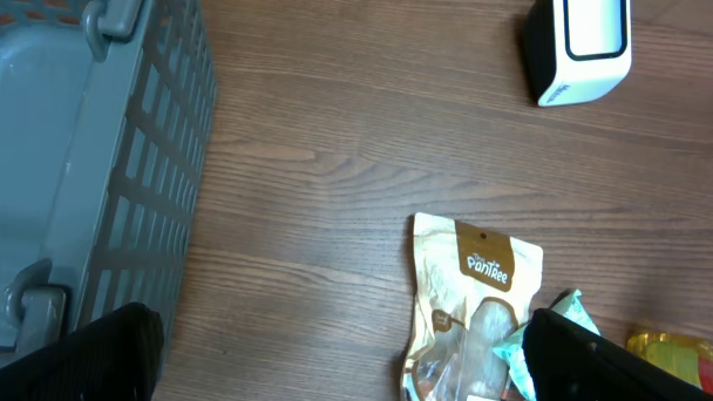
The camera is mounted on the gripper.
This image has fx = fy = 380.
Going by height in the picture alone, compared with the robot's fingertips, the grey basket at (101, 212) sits higher.
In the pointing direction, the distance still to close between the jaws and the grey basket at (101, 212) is 2.3 inches.
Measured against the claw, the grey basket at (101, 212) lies left.
